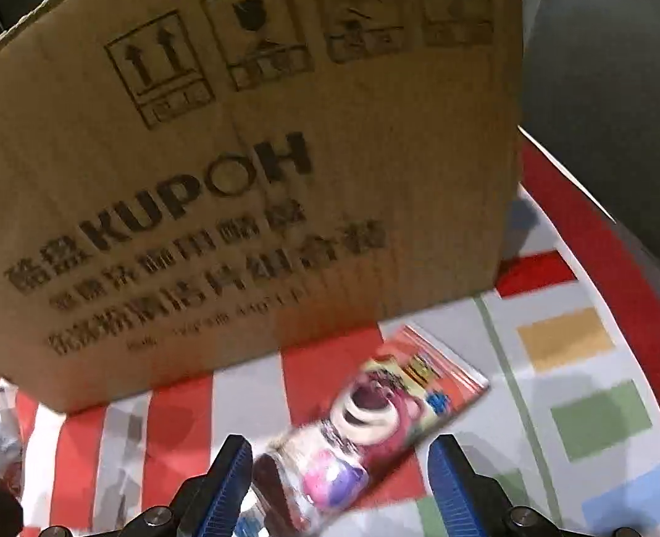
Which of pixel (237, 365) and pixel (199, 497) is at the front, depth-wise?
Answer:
Pixel (199, 497).
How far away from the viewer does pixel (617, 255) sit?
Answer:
Around 14.0 cm.
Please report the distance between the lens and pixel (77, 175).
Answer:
Around 7.4 cm.
